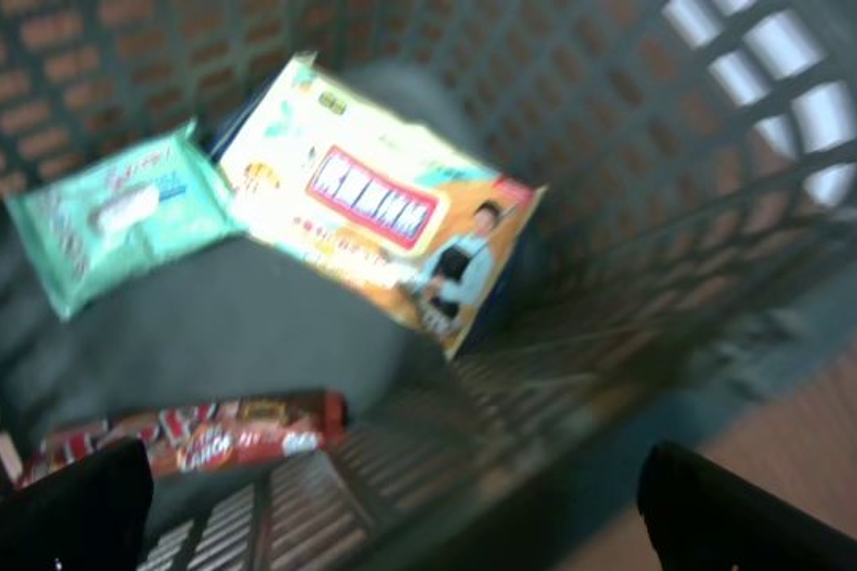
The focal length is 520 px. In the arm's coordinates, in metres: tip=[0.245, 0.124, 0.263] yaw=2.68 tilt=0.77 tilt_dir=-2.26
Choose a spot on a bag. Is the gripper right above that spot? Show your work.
Bag: pixel (362, 195)
Where the gripper would land: (312, 447)
Gap right in the picture ~ 0.026 m
Gap up in the picture ~ 0.163 m
Picture right, in the arm's axes = (cos(yaw), sin(yaw)) = (cos(2.68), sin(2.68)) = (-0.895, 0.445)
Picture up, in the arm's axes = (-sin(yaw), cos(yaw)) = (-0.445, -0.895)
Move = gap right * picture right + gap up * picture up = 0.026 * (-0.895, 0.445) + 0.163 * (-0.445, -0.895) = (-0.096, -0.134) m
New position = tip + move = (0.245, 0.124) + (-0.096, -0.134) = (0.149, -0.010) m
Length of the move = sqrt((-0.096)**2 + (-0.134)**2) = 0.165 m
Lined up (within 0.02 m)? 0.165 >= 0.02, so no
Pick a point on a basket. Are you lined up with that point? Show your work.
Basket: pixel (694, 111)
Where the gripper would land: (312, 447)
Gap right in the picture ~ 0.173 m
Gap up in the picture ~ 0.163 m
Picture right, in the arm's axes = (cos(yaw), sin(yaw)) = (cos(2.68), sin(2.68)) = (-0.895, 0.445)
Picture up, in the arm's axes = (-sin(yaw), cos(yaw)) = (-0.445, -0.895)
Move = gap right * picture right + gap up * picture up = 0.173 * (-0.895, 0.445) + 0.163 * (-0.445, -0.895) = (-0.227, -0.069) m
New position = tip + move = (0.245, 0.124) + (-0.227, -0.069) = (0.018, 0.055) m
Length of the move = sqrt((-0.227)**2 + (-0.069)**2) = 0.237 m
Lined up (within 0.02 m)? 0.237 >= 0.02, so no
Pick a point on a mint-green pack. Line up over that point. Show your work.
Mint-green pack: pixel (132, 213)
Where the gripper would land: (312, 447)
Gap right in the picture ~ -0.117 m
Gap up in the picture ~ 0.138 m
Picture right, in the arm's axes = (cos(yaw), sin(yaw)) = (cos(2.68), sin(2.68)) = (-0.895, 0.445)
Picture up, in the arm's axes = (-sin(yaw), cos(yaw)) = (-0.445, -0.895)
Move = gap right * picture right + gap up * picture up = -0.117 * (-0.895, 0.445) + 0.138 * (-0.445, -0.895) = (0.043, -0.176) m
New position = tip + move = (0.245, 0.124) + (0.043, -0.176) = (0.288, -0.052) m
Length of the move = sqrt(0.043**2 + (-0.176)**2) = 0.181 m
Lined up already (within 0.02 m)? 0.181 >= 0.02, so no
